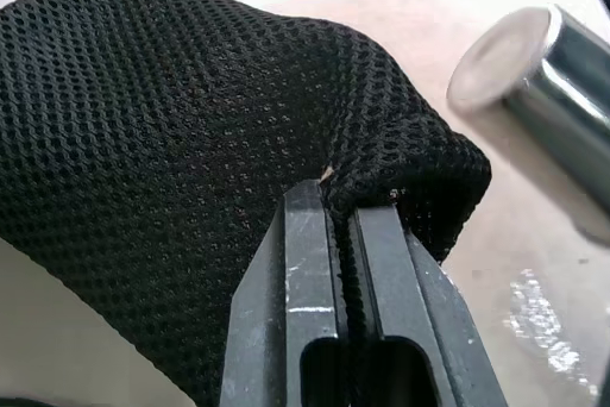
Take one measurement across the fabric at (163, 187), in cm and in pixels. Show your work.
True size ≈ 8.2 cm
Endpoints: (80, 296), (295, 17)
Size in the image = √((295 - 80)² + (296 - 17)²) = 352 px
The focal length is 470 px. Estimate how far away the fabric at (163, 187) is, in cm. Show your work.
Depth = focal length · true size / size in the image = 470 · 8.2 / 352 = 10.9 cm
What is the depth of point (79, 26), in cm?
12.7
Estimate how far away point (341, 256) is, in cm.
7.3
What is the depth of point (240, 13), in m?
0.127
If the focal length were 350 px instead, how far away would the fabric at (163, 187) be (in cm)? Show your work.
Depth = focal length · true size / size in the image = 350 · 8.2 / 352 = 8.2 cm
